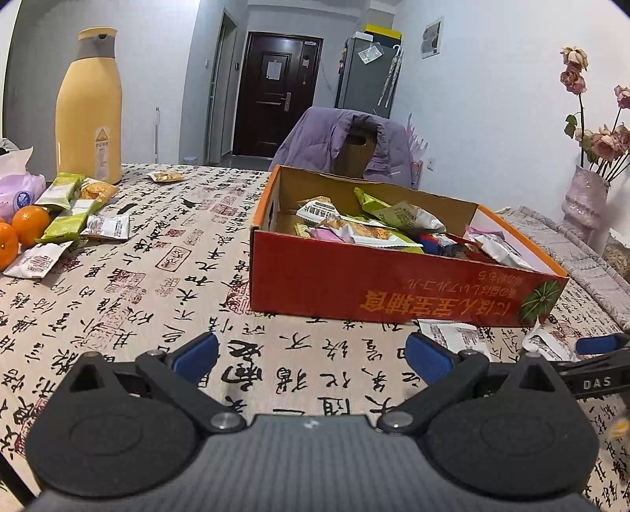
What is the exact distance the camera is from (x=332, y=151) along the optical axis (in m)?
1.099

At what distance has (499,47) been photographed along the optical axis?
37.65 inches

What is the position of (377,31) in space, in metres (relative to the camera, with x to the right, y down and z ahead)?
(0.685, -2.453, 2.362)

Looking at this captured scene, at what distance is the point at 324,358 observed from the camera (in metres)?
0.196

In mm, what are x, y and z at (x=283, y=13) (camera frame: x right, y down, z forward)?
(-451, -3749, 3244)

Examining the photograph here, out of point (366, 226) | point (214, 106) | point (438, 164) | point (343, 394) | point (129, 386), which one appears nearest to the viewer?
point (129, 386)

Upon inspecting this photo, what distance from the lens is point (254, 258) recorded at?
0.658 ft

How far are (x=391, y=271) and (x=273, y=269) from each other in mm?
85

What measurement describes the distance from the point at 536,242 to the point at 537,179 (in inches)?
21.83

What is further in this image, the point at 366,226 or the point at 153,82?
the point at 153,82

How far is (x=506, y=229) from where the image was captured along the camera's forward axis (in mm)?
348

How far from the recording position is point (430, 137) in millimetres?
1813

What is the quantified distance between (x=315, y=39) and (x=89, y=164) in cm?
454.2

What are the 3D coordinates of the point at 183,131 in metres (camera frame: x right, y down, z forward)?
(-1.196, -1.207, 2.335)

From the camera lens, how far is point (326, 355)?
198 millimetres

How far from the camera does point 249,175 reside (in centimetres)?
59.1

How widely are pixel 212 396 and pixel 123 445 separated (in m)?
0.120

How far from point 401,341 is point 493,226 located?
275 mm

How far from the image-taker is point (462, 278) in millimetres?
214

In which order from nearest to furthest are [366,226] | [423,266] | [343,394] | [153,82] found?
1. [343,394]
2. [423,266]
3. [366,226]
4. [153,82]

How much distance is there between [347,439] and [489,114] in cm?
160.0

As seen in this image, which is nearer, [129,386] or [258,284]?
[129,386]

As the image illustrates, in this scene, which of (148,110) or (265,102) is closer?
(148,110)
